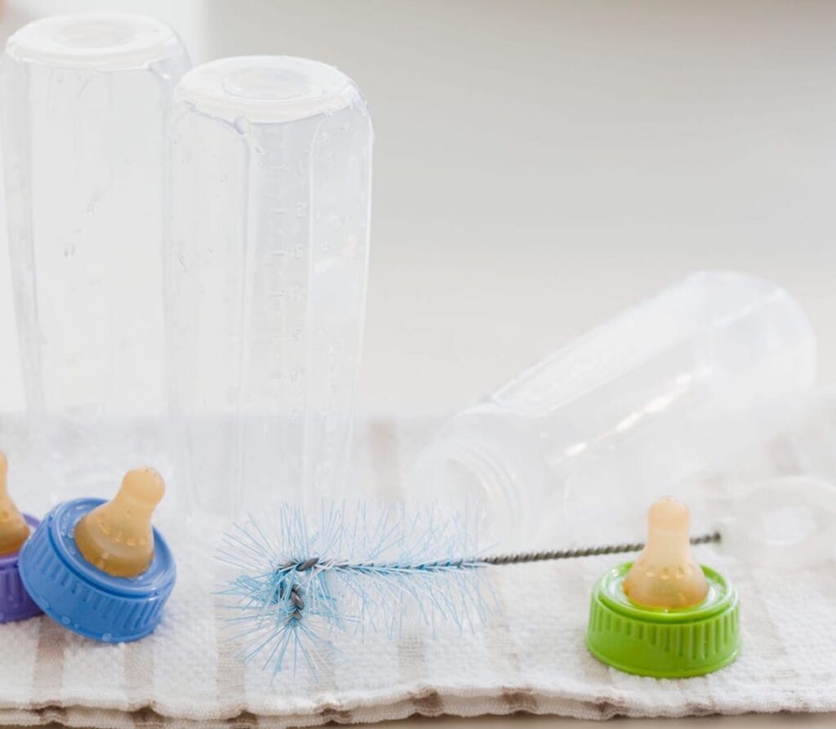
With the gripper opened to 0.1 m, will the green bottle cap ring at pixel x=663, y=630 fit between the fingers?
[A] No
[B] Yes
B
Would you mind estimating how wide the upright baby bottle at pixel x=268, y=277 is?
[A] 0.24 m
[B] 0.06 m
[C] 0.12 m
B
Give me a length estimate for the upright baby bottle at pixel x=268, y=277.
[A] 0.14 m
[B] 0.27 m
A
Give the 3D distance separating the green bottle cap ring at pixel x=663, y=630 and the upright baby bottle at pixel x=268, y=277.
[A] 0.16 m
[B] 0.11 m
A
